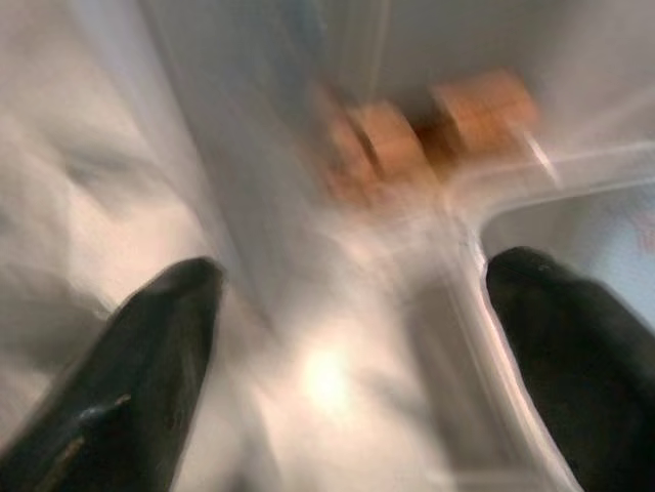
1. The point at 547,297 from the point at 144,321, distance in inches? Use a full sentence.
The distance of the point at 547,297 from the point at 144,321 is about 2.8 in.
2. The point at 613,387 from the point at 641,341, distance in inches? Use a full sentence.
The distance of the point at 613,387 from the point at 641,341 is about 0.3 in.
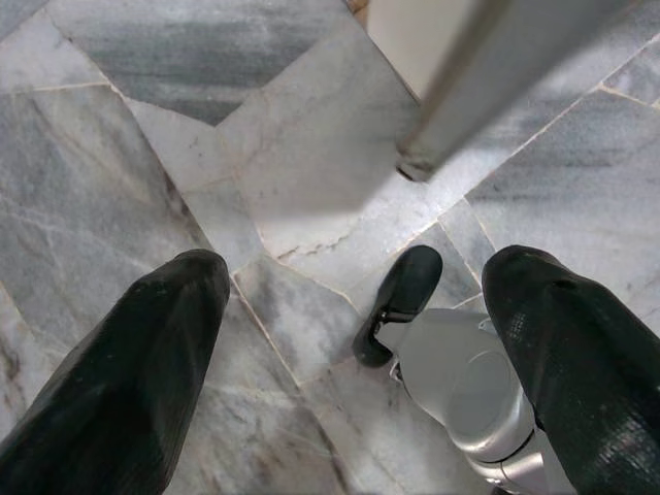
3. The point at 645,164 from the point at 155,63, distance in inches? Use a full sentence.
The distance of the point at 645,164 from the point at 155,63 is about 30.0 in.
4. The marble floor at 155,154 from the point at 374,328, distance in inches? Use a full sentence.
The distance of the marble floor at 155,154 from the point at 374,328 is about 16.8 in.
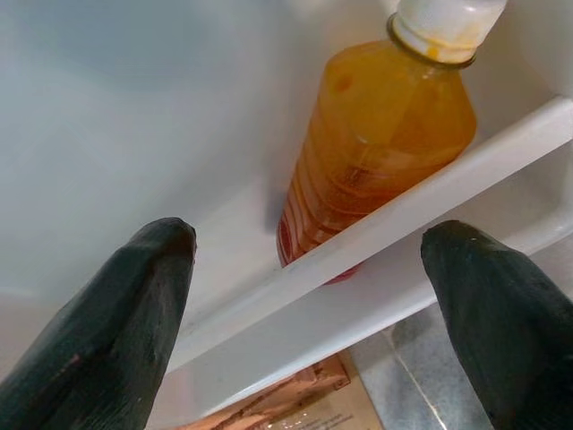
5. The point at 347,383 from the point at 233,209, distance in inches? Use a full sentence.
The distance of the point at 347,383 from the point at 233,209 is about 16.4 in.
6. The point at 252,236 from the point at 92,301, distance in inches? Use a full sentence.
The distance of the point at 252,236 from the point at 92,301 is about 8.7 in.
